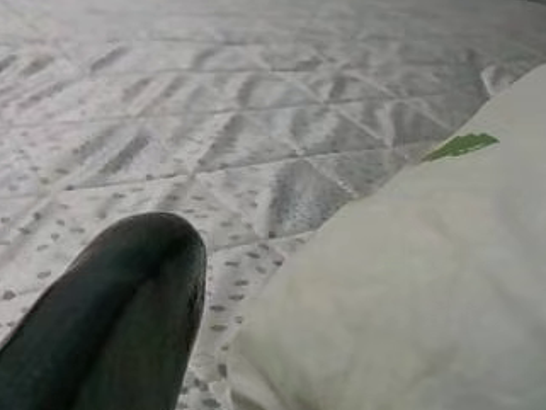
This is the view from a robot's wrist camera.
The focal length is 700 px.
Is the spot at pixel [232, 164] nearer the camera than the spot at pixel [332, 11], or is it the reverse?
the spot at pixel [232, 164]
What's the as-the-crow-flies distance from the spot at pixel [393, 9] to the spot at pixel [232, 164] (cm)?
64.6 centimetres
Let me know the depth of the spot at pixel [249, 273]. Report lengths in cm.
42.3 centimetres
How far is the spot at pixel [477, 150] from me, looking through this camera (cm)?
31.9 centimetres
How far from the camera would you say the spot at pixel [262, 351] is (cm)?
29.5 centimetres
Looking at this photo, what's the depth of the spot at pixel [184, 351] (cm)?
9.7 centimetres
